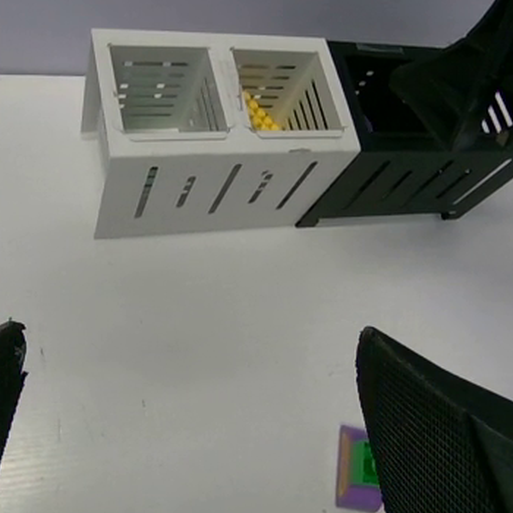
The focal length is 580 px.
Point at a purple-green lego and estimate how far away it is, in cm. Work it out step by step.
Pixel: (353, 468)
Edge pixels: (359, 428), (359, 510)
Size in the image = 510 − 428 = 82 px
True size ≈ 6.3 cm
Depth = focal length × true size ÷ size in the image = 580 × 6.3 ÷ 82 = 44.6 cm
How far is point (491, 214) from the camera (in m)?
0.61
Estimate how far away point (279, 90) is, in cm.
49.3
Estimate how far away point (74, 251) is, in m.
0.48
